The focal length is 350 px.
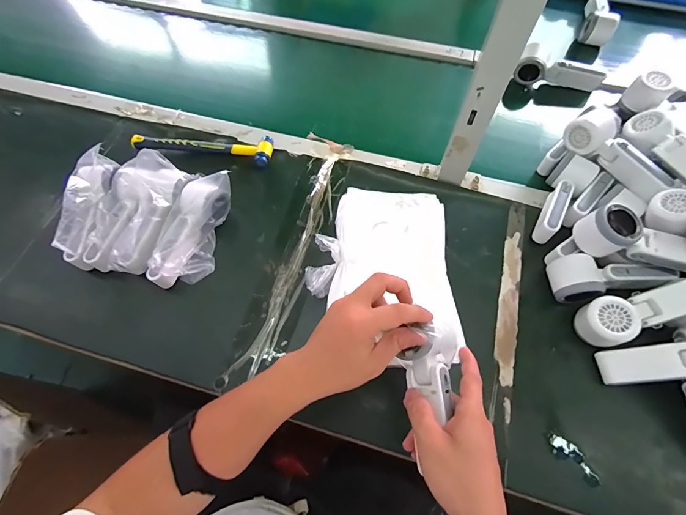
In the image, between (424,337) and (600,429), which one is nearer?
(424,337)

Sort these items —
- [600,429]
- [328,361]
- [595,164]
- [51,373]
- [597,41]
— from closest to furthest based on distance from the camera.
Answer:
[328,361], [600,429], [595,164], [597,41], [51,373]

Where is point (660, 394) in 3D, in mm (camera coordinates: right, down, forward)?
(395, 170, 431)

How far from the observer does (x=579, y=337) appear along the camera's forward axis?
477 millimetres

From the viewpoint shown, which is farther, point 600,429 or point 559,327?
point 559,327

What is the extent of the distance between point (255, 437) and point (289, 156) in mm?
452

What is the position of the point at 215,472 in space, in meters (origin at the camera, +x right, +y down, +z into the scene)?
(-0.114, 0.193, 0.310)

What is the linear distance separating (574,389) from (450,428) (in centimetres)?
24.8

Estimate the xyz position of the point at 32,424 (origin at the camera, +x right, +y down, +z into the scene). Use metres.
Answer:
(-0.563, 0.303, 0.626)

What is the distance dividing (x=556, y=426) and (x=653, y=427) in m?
0.119

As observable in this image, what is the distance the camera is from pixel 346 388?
318 mm

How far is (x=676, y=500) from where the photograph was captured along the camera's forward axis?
401 millimetres

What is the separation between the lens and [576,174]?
1.768 feet

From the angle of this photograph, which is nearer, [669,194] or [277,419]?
[277,419]

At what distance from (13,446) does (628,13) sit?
1.613 metres

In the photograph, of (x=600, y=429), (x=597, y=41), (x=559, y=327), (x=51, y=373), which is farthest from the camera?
(x=51, y=373)

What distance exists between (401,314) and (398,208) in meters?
0.218

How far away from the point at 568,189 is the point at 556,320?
20.1 centimetres

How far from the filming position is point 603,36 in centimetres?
73.0

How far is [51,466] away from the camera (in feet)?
1.835

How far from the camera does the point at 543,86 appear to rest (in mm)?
707

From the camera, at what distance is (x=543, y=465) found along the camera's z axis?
0.406 metres

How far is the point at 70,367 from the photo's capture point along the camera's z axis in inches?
45.37
